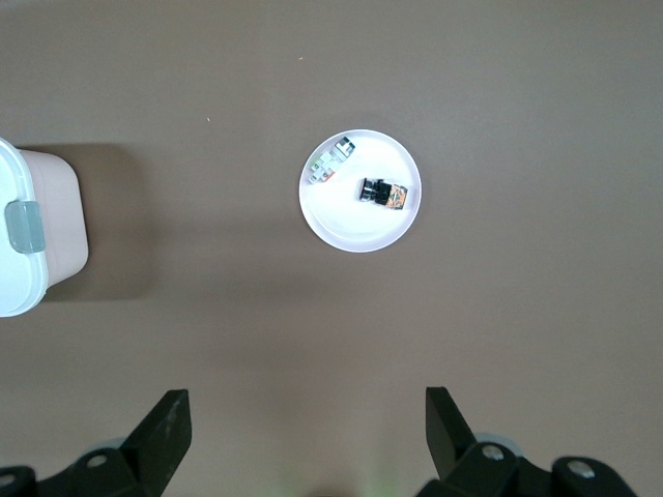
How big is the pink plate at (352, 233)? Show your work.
Actual size: about 18.5 cm
Opposite edges: (359, 129), (359, 252)
Apparent size = 252 - 129 = 123 px
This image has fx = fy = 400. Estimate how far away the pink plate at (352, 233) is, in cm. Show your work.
Depth = focal length * actual size / apparent size = 400 * 18.5 / 123 = 60.2 cm
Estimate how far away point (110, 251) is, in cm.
66.0
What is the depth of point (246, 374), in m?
0.69
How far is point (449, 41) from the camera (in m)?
0.58
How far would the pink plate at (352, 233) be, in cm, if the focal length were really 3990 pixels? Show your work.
Depth = focal length * actual size / apparent size = 3990 * 18.5 / 123 = 600.1 cm
